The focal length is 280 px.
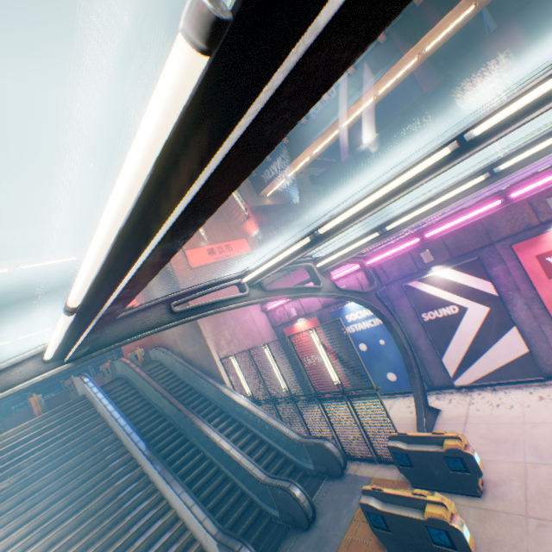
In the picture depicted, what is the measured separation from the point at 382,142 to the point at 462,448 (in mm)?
30864

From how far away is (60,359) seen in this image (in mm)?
3793

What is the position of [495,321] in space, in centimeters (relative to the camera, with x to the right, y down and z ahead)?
(735, 152, 924)

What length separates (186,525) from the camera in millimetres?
8367

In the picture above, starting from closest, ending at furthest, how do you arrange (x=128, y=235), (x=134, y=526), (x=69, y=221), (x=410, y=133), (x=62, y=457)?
(x=128, y=235), (x=134, y=526), (x=62, y=457), (x=69, y=221), (x=410, y=133)

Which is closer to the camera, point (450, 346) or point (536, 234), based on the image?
point (536, 234)

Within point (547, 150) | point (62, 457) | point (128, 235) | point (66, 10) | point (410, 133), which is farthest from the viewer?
point (410, 133)

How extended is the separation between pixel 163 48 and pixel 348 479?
16517 millimetres

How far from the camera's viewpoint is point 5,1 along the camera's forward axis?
21.9ft

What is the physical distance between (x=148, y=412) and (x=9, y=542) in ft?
17.6

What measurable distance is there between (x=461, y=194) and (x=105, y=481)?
13.5m

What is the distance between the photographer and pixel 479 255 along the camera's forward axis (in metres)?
9.19

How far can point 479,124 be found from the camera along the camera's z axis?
3.26m

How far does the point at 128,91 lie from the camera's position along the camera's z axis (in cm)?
1247

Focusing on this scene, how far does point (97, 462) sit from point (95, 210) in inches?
413

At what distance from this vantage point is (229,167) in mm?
978

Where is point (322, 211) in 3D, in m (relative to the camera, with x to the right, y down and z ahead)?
(6.53, -9.09, 39.06)

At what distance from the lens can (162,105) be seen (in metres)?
0.77

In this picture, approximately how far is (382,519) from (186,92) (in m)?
8.37

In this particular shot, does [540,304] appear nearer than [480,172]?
No

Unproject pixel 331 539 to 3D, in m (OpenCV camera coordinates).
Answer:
(1.45, 6.87, 7.19)

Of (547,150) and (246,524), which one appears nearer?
(547,150)

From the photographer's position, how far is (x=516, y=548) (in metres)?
5.25
